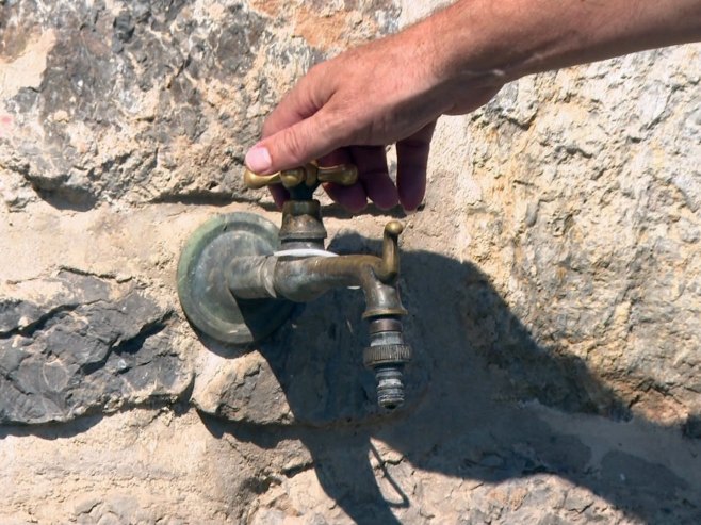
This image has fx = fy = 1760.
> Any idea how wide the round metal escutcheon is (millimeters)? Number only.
79
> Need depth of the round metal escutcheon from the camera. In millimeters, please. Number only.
1078
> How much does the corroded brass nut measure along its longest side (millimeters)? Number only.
27
